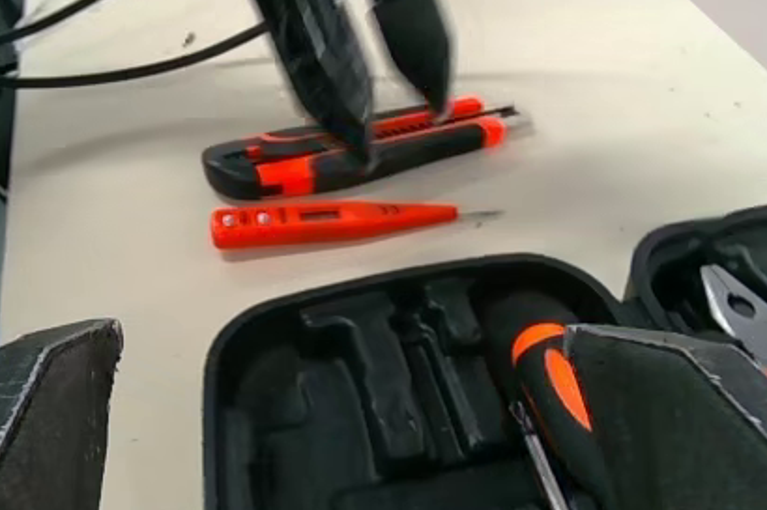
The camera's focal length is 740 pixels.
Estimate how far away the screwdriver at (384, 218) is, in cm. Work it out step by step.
Physical size ≈ 13.0 cm
Endpoints: (211, 230), (495, 211)
Size in pixels = √((495 − 211)² + (230 − 211)²) = 285 px
Distance from the camera = focal length × physical size ÷ size in pixels = 740 × 13.0 ÷ 285 = 33.8 cm
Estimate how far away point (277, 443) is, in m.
0.25
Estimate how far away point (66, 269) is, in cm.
34.5
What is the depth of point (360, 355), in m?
0.25
